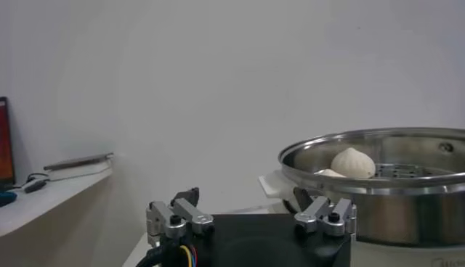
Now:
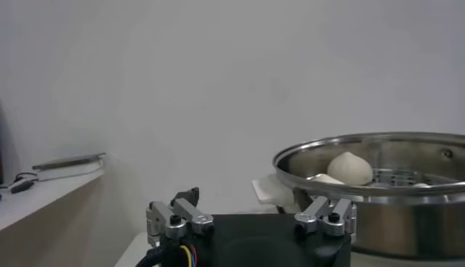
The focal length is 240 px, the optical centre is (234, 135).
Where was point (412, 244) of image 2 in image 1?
[413, 233]
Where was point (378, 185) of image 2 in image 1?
[381, 178]
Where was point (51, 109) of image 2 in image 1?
[60, 111]
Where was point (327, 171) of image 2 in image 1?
[331, 166]
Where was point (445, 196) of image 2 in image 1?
[445, 186]
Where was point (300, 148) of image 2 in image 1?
[304, 144]
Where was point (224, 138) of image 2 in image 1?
[228, 137]
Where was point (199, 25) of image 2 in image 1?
[203, 26]
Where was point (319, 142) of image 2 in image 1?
[323, 139]
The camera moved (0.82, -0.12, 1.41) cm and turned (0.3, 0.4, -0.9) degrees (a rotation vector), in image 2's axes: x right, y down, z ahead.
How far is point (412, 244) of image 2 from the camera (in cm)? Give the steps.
Same point in image 1: (413, 233)
Lens distortion: small
Without the rotation = (413, 233) rotated by (-0.3, -0.4, 0.9) degrees = (409, 237)
Shift in y = 237 − 244 = -7 px, too small to triangulate
Depth ≈ 22.0 cm
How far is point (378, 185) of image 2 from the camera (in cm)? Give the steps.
Same point in image 1: (381, 178)
Lens distortion: small
Without the rotation = (381, 178) rotated by (-0.3, -0.4, 0.9) degrees = (378, 181)
Shift in y = 181 − 185 = -4 px, too small to triangulate
Depth ≈ 40.7 cm
